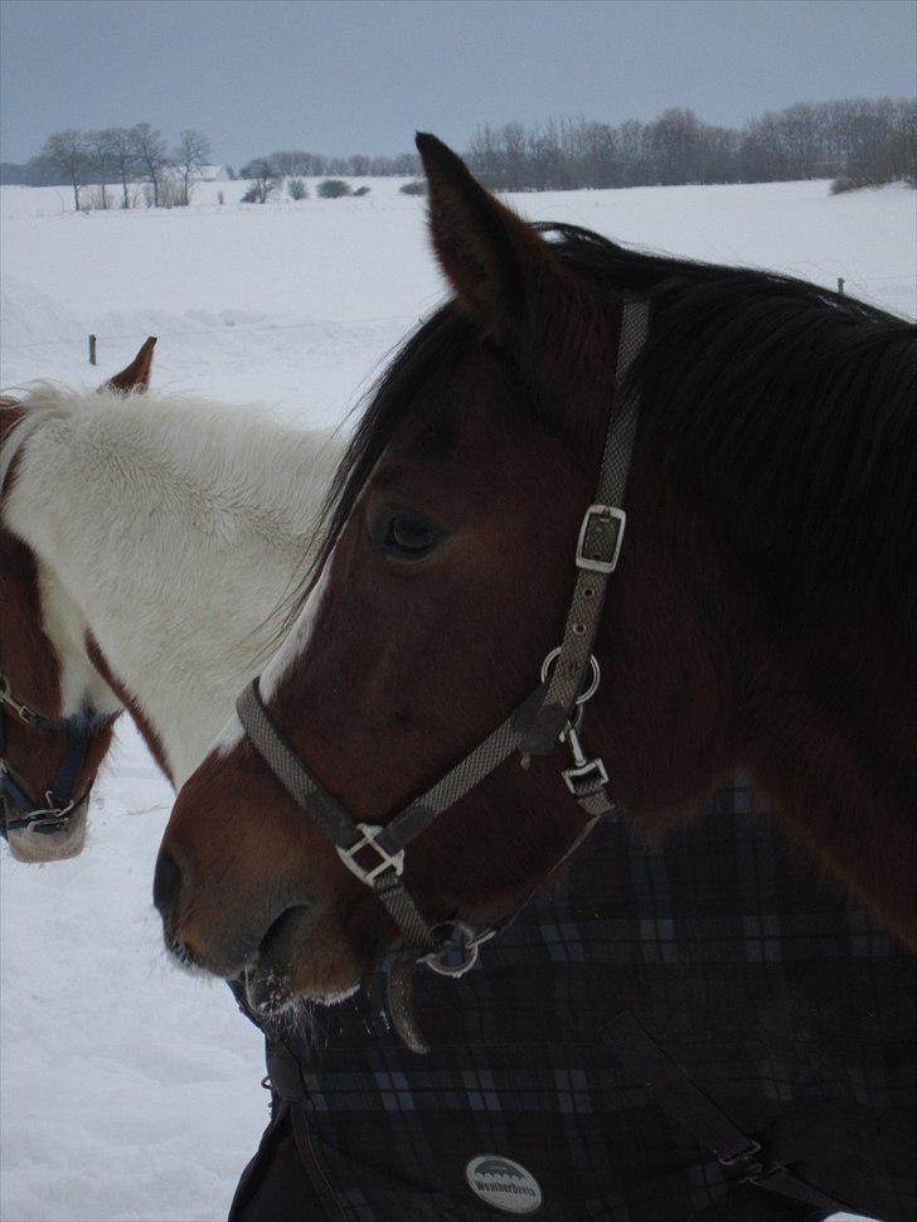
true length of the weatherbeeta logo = 68 mm.
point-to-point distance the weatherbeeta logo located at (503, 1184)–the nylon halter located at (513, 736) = 503 mm.
